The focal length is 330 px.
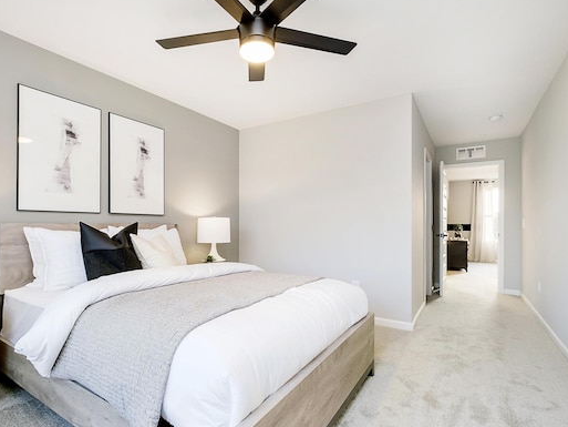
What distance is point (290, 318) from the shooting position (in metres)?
1.53

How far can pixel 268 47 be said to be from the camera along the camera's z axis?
74.5 inches

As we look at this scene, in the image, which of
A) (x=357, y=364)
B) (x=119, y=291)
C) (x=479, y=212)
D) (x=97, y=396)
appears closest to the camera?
(x=97, y=396)

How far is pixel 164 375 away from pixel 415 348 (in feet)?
8.16

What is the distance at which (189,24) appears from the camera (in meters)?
2.28

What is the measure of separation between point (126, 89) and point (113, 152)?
655 millimetres

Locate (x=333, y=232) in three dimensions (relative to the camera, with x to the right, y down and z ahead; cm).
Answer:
(57, 22, 391)

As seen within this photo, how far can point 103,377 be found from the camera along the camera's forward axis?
4.16 feet

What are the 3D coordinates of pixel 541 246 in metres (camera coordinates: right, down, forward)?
(2.75, 0.36, 3.75)

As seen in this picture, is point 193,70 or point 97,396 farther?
point 193,70

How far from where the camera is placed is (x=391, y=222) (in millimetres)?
3567

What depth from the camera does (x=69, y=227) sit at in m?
2.47

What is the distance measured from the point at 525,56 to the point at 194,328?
10.7 feet

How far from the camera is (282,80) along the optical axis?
3.17 metres

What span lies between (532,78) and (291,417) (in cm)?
363

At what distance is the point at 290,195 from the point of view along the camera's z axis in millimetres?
4222

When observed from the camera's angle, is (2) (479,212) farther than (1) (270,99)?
Yes

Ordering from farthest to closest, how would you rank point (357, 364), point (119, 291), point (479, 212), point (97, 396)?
1. point (479, 212)
2. point (357, 364)
3. point (119, 291)
4. point (97, 396)

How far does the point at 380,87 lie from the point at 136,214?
8.87 ft

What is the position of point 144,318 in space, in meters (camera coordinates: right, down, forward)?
(-0.59, 0.44, 1.34)

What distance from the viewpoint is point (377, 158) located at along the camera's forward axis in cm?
368

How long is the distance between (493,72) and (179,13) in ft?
8.94

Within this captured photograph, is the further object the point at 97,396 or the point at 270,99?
the point at 270,99
